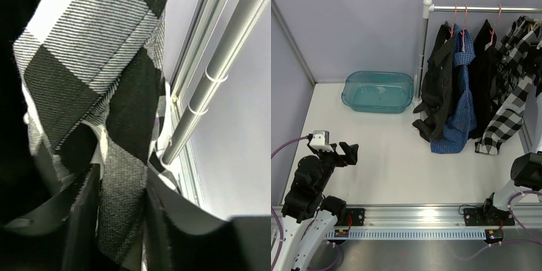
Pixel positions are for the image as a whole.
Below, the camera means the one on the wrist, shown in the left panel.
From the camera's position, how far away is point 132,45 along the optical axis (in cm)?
9.7

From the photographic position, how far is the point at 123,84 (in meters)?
0.10

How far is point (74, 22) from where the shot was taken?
8.9 centimetres

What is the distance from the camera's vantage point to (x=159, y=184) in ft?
0.36

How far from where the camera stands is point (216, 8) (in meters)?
0.41

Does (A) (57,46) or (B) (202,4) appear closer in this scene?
(A) (57,46)

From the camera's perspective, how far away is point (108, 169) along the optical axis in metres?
0.11

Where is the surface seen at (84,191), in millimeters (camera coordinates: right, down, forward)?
(-19, 21, 101)

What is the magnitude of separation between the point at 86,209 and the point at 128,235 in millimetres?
25

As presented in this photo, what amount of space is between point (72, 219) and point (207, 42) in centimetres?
45.0

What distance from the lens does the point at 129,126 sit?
0.11 metres

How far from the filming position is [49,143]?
4.60 inches

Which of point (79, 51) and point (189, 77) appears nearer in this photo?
point (79, 51)

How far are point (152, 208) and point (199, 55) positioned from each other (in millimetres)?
459

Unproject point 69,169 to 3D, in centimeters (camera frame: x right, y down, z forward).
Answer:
(-3.3, 1.7, 13.6)

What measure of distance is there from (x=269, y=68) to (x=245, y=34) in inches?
4.70

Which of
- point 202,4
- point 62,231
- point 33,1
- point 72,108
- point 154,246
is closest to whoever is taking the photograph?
point 62,231
